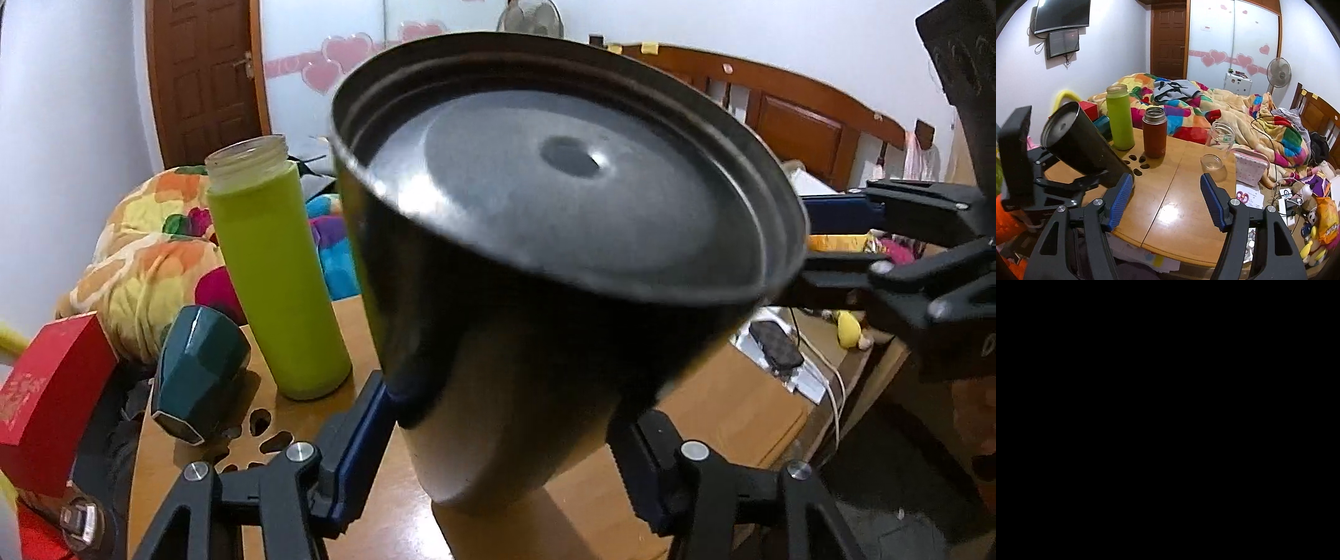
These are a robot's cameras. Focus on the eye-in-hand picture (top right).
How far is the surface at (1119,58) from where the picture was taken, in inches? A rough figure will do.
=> 70 inches
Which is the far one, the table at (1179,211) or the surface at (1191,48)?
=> the surface at (1191,48)
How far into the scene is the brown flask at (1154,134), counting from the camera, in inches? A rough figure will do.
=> 12 inches
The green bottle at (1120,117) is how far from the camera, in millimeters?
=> 318 millimeters
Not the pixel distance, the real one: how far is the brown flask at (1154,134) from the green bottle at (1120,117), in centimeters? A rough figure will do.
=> 10 centimeters
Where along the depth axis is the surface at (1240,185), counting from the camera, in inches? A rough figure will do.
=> 19 inches
